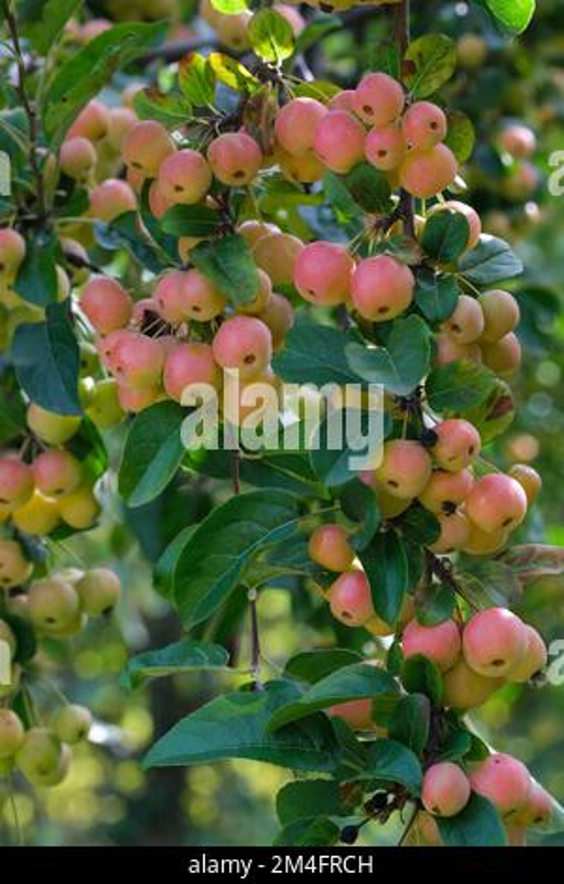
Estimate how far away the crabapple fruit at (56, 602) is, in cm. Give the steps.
Endpoints: (55, 577), (55, 633)
Physical size ~ 3.0 cm
Apparent size = 633 - 577 = 56 px
Focal length ~ 2330 px
Distance = focal length * physical size / apparent size = 2330 * 3.0 / 56 = 124.8 cm
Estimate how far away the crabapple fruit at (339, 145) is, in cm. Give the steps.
Endpoints: (338, 109), (338, 173)
Physical size ~ 2.8 cm
Apparent size = 173 - 109 = 64 px
Distance = focal length * physical size / apparent size = 2330 * 2.8 / 64 = 101.9 cm
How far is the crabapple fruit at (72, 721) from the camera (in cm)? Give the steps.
Endpoints: (72, 703), (72, 745)
Physical size ~ 2.3 cm
Apparent size = 745 - 703 = 42 px
Distance = focal length * physical size / apparent size = 2330 * 2.3 / 42 = 127.6 cm
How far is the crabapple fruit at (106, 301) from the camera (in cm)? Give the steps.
Endpoints: (90, 277), (124, 328)
Physical size ~ 2.8 cm
Apparent size = sqrt((124 - 90)**2 + (328 - 277)**2) = 61 px
Distance = focal length * physical size / apparent size = 2330 * 2.8 / 61 = 107.0 cm
